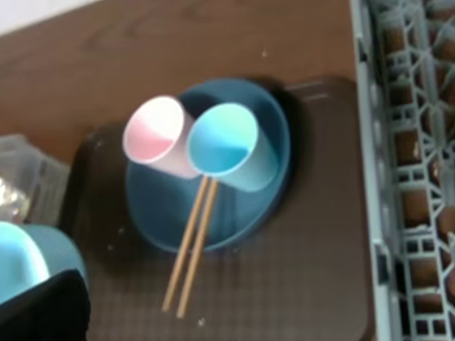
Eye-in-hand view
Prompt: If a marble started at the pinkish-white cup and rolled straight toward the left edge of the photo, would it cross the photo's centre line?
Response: no

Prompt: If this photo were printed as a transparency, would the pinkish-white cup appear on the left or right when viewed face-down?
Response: right

